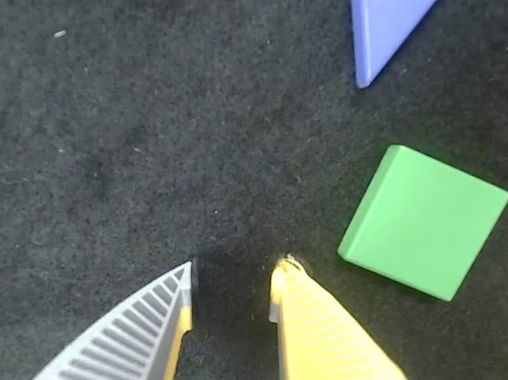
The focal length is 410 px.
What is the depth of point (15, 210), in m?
0.140
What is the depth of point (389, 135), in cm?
13.0
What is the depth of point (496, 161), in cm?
13.0
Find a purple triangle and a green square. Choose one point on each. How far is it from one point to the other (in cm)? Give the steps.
Purple triangle: at (386, 31), depth: about 11.9 cm
Green square: at (422, 223), depth: about 12.7 cm
Gap in the image plane: about 5.7 cm
Depth gap = 12.7 - 11.9 = 0.8 cm
Distance = sqrt(gap in the image plane^2 + depth gap^2) = sqrt(5.7^2 + 0.8^2) = 5.8 cm
